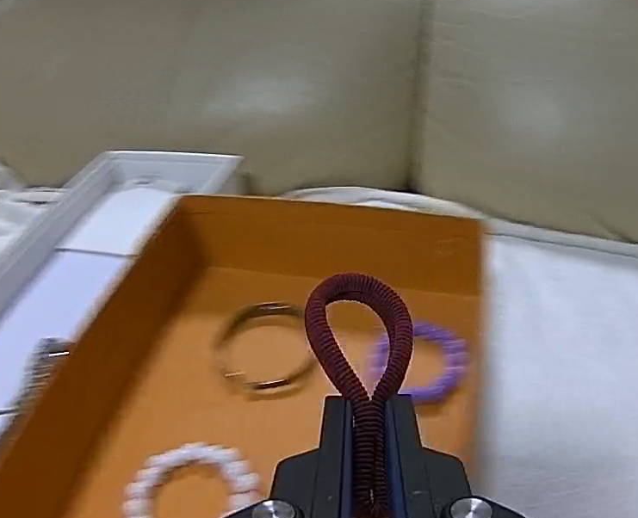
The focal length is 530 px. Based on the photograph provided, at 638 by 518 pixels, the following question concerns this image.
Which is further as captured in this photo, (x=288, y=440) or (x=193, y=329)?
(x=193, y=329)

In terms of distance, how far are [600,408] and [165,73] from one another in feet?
1.548

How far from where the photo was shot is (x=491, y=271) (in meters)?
0.374

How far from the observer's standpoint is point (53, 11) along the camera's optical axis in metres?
0.558

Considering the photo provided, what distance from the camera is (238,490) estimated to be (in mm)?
233

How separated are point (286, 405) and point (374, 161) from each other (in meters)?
0.267

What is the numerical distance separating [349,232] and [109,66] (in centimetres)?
35.7

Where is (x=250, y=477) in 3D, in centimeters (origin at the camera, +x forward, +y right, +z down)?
(23.6, -3.4, 10.4)

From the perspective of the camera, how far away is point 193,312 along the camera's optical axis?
34.1 cm

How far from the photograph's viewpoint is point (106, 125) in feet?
1.644

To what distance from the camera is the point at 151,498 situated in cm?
23.6

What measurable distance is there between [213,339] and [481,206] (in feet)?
0.840

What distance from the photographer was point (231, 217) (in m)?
0.345

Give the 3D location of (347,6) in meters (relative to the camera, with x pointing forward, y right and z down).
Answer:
(0.479, 0.024, -0.248)

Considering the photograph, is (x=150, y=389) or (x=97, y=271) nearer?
(x=150, y=389)

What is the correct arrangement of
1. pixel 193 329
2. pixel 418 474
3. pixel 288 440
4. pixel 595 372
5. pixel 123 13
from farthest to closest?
pixel 123 13 → pixel 193 329 → pixel 595 372 → pixel 288 440 → pixel 418 474

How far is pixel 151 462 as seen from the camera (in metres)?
0.247

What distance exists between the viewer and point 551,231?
414 millimetres

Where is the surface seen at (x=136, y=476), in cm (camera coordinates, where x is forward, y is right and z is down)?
(24.9, -9.7, 11.2)

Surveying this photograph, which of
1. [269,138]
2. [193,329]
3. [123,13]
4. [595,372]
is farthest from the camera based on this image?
[123,13]

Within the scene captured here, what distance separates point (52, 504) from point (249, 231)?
20.9 centimetres

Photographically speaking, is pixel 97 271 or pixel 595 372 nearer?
pixel 595 372

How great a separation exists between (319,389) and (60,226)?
0.896 ft
